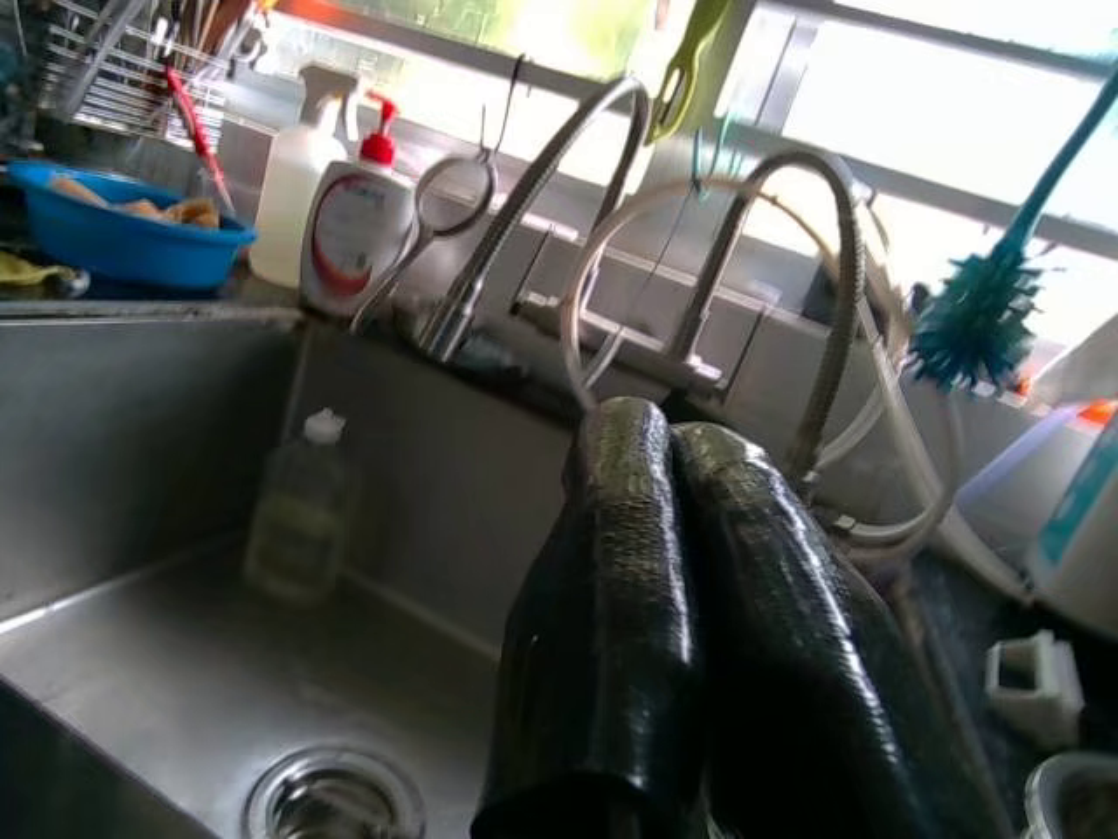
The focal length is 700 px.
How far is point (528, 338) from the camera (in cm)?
60.1
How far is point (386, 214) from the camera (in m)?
0.601
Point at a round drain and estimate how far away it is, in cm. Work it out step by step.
Pixel: (324, 794)
Opposite edges: (252, 792), (416, 792)
Apparent span = 416 - 252 = 164 px
Actual span ≈ 10.3 cm
Distance from the camera = focal length × actual span / apparent span = 700 × 10.3 / 164 = 44.0 cm
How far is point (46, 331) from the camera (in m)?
0.416
